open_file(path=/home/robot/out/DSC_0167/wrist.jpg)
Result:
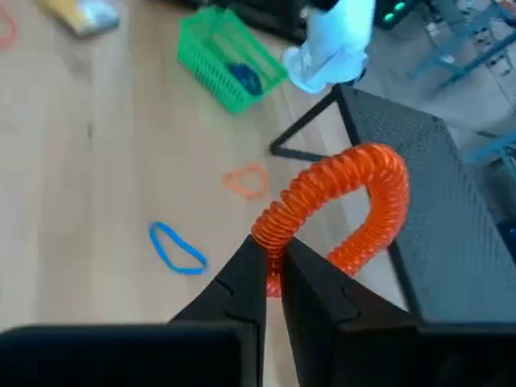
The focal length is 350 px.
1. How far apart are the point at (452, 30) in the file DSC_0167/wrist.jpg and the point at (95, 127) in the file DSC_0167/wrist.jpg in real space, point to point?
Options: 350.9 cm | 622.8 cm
350.9 cm
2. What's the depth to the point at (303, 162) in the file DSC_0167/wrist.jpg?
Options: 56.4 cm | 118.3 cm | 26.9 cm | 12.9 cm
56.4 cm
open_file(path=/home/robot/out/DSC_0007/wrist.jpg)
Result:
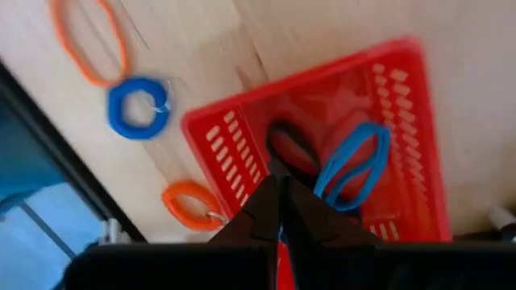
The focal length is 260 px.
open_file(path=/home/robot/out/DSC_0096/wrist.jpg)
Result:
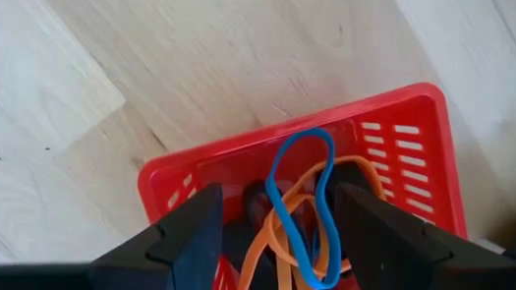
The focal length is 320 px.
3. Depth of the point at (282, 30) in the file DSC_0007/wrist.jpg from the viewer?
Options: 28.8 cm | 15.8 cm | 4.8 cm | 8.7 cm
15.8 cm
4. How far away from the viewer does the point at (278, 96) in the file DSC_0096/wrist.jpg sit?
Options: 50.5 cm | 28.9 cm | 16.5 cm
16.5 cm
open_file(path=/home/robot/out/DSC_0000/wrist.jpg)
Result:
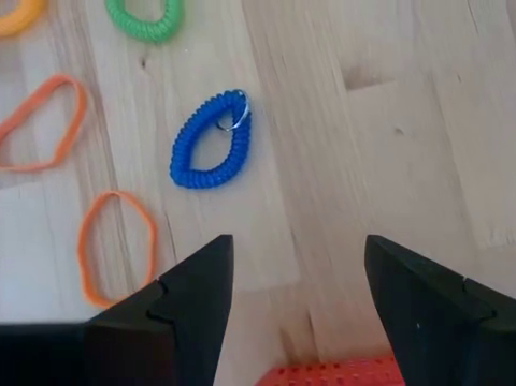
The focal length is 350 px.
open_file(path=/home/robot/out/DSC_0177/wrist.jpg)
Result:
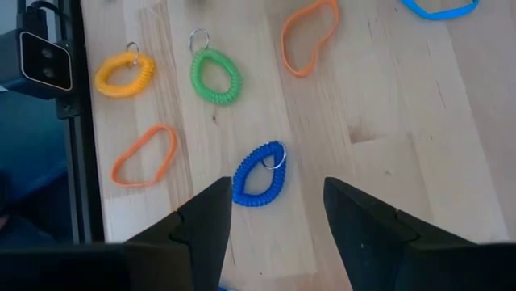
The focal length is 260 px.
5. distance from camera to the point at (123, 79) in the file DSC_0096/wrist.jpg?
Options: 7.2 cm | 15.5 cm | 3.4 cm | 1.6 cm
15.5 cm
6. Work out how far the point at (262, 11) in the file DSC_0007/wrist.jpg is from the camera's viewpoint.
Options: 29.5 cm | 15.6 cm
15.6 cm
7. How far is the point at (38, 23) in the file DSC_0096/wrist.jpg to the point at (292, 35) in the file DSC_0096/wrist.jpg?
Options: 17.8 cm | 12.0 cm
12.0 cm
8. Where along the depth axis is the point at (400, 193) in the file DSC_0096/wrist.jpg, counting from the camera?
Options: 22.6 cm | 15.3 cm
15.3 cm
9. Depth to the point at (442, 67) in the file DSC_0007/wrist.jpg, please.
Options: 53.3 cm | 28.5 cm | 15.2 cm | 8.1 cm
15.2 cm
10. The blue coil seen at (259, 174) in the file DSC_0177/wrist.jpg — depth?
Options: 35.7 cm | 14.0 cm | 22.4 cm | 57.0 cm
22.4 cm
